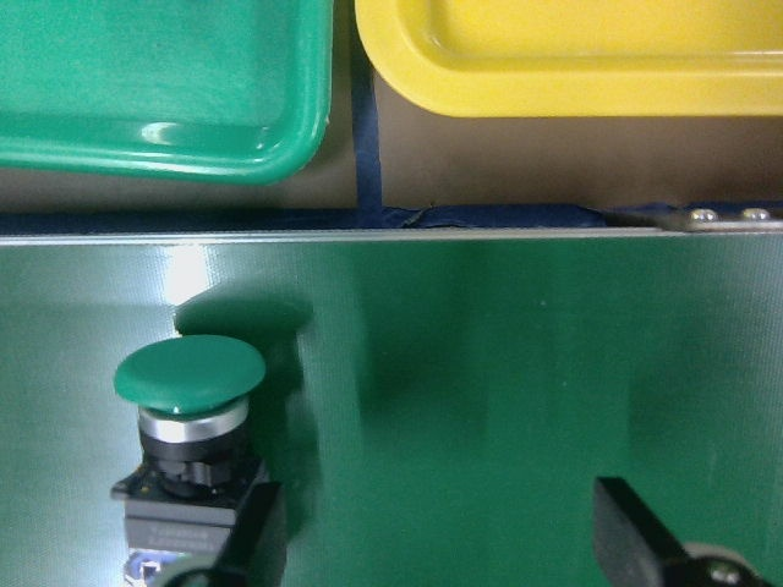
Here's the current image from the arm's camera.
(1) In the wrist view, how should the gripper be shifted to sit in line with the yellow tray at (463, 58)? Measure in cm. No need to be exact. Use signs: + is left and up.
Solution: (-1, +14)
(2) wrist cam says up or down from the tool axis for the green button at (193, 373)?
Solution: up
(3) Would lining up on the green button at (193, 373) mean heading right? (Y/N)
Solution: N.
(4) What depth would a depth sensor at the camera report for the green button at (193, 373)? Measure in cm. No need to be exact.
Solution: 16
(5) How far must the end effector move forward until its tips are level with the yellow tray at (463, 58)? Measure in cm. No need to be exact.
Solution: 6
